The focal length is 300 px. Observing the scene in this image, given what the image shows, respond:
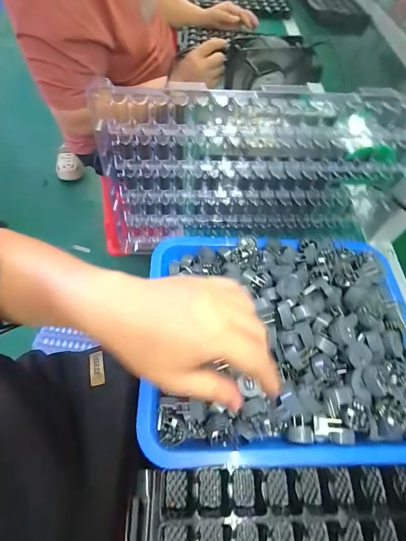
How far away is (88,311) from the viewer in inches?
10.10

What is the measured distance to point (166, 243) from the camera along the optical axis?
0.423 meters

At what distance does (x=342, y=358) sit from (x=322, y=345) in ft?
0.082

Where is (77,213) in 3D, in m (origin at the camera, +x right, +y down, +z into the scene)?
(-0.685, -0.319, 1.612)

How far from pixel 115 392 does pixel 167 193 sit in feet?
0.953

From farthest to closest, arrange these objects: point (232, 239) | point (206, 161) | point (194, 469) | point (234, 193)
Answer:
point (232, 239) > point (234, 193) > point (206, 161) > point (194, 469)

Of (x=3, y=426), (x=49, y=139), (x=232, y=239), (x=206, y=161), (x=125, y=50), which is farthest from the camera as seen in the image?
(x=49, y=139)

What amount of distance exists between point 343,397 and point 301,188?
0.240 metres

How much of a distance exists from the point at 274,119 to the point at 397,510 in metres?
0.390

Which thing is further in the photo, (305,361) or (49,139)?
(49,139)

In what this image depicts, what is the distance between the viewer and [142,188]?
36.2 cm

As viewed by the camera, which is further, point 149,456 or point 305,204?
point 305,204

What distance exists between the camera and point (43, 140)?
6.228 ft

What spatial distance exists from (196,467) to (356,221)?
364 mm

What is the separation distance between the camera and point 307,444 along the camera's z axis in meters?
0.321

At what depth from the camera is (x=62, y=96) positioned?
0.522 meters

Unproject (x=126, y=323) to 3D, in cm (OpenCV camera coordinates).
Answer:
(-5.7, 3.9, 23.2)

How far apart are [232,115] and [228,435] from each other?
325 mm

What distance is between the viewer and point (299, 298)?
0.365 metres

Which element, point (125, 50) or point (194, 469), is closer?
point (194, 469)

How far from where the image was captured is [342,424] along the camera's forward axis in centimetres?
32.9

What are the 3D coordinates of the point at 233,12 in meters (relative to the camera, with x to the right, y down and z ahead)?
(0.082, -0.695, 0.741)

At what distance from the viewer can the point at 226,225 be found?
42.7 cm
